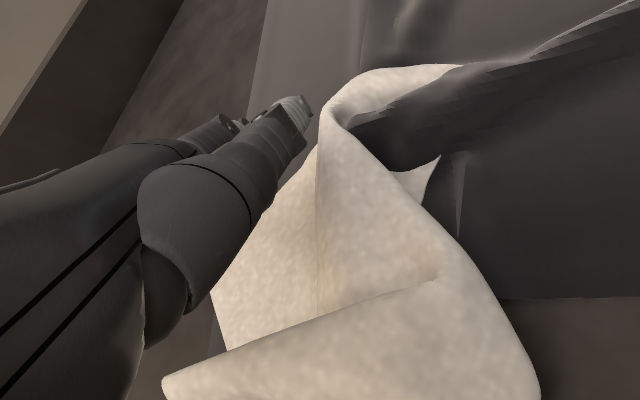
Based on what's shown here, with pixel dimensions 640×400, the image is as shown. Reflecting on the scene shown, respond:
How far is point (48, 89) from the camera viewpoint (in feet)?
1.41

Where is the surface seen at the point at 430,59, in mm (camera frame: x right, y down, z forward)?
(55, -70, 230)

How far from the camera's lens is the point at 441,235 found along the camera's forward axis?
157mm

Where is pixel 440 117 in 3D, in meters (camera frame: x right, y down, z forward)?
(0.049, -0.033, 0.185)

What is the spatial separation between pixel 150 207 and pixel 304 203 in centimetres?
16.0

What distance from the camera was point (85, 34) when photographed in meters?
0.46

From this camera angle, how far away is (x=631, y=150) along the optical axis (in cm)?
15.3

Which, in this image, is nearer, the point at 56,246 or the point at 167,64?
the point at 56,246

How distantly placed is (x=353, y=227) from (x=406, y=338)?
53 millimetres

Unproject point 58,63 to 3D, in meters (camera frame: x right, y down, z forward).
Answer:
(-0.249, -0.130, 0.437)

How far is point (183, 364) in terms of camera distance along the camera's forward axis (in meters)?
0.24

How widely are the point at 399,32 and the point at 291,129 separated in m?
0.14

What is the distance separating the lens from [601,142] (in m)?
0.16

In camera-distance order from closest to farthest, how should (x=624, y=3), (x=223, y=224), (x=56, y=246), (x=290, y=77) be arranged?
1. (x=56, y=246)
2. (x=223, y=224)
3. (x=624, y=3)
4. (x=290, y=77)

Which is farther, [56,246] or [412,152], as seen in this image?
[412,152]

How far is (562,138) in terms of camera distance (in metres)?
0.17

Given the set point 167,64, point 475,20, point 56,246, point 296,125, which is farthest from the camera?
point 167,64

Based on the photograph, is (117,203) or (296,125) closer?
(117,203)

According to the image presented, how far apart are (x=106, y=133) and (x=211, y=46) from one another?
0.489 ft

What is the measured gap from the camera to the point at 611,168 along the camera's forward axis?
0.505ft

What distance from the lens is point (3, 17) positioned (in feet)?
2.13

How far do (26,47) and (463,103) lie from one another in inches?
28.11

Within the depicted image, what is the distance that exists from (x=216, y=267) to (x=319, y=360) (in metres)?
0.07
